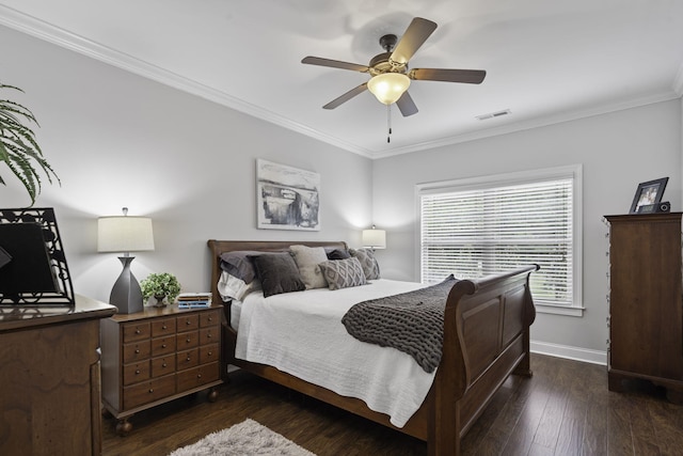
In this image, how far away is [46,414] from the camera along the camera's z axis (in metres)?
0.92

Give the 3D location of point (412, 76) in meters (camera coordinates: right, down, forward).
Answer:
(0.47, -1.00, 2.35)

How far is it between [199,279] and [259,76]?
1.86 metres

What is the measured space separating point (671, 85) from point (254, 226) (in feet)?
13.5

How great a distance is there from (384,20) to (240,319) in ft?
8.22

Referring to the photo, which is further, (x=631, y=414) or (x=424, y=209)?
(x=424, y=209)

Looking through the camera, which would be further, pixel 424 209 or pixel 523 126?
pixel 424 209

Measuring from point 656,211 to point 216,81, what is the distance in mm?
3862

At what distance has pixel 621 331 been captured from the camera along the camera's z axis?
299cm

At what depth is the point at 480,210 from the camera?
4.51 metres

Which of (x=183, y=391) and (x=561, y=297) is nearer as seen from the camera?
(x=183, y=391)

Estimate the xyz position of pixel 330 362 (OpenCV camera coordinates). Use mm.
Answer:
(-73, 878, 2314)

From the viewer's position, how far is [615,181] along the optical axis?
360cm

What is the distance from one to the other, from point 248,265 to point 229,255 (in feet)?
0.72

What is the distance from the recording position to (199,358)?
8.91 feet

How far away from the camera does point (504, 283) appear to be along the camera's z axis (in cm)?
259

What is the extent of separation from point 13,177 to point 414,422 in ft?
9.30

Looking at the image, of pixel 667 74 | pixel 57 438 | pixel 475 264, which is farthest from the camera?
pixel 475 264

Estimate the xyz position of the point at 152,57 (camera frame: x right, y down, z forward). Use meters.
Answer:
(-1.46, -1.32, 2.73)

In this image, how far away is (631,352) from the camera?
2.94 meters

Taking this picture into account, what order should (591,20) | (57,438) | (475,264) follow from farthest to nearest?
(475,264)
(591,20)
(57,438)

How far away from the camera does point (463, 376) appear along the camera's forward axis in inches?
70.1

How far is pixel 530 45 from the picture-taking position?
255cm
